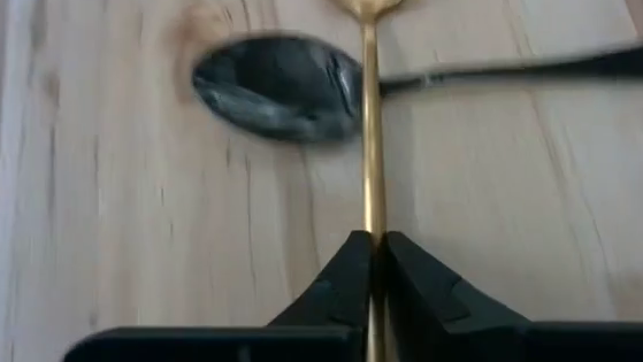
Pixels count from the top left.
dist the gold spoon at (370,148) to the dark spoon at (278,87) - 3 cm
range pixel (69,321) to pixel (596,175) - 16 cm
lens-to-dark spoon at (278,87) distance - 11 cm
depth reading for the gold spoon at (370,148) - 11 cm
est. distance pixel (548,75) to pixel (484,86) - 2 cm
